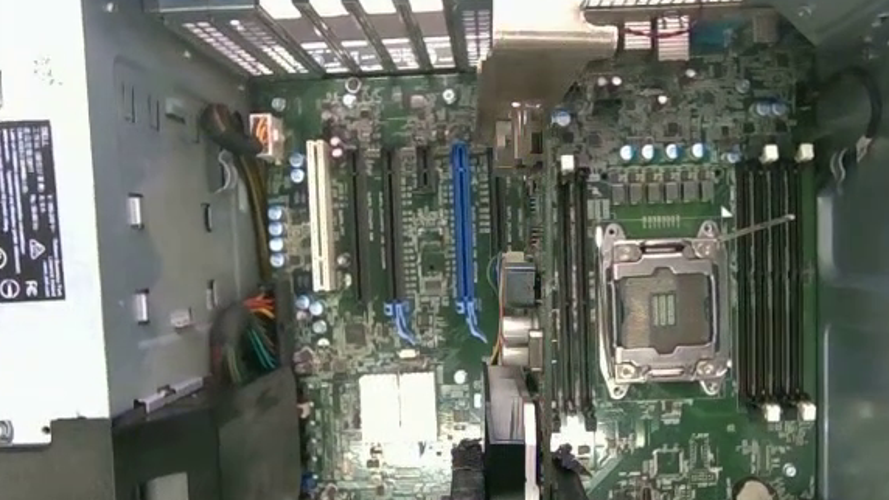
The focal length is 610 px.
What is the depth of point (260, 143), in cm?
31.9
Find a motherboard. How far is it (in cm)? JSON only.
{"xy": [650, 232], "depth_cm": 35.7}
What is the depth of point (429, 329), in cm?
36.2
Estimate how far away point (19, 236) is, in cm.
21.7
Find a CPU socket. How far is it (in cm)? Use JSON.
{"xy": [661, 286], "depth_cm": 35.7}
